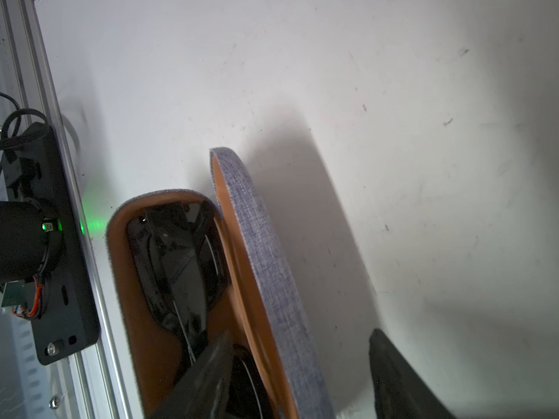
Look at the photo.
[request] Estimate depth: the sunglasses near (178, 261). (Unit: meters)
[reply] 0.138 meters.
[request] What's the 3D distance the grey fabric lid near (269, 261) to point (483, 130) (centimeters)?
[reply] 11.4 centimeters.
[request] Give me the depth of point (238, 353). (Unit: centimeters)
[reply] 14.1 centimeters.
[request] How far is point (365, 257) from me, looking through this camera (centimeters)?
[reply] 12.5 centimeters.
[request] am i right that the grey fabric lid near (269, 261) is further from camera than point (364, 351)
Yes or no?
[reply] No.
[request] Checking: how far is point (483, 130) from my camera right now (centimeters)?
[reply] 10.3 centimeters.
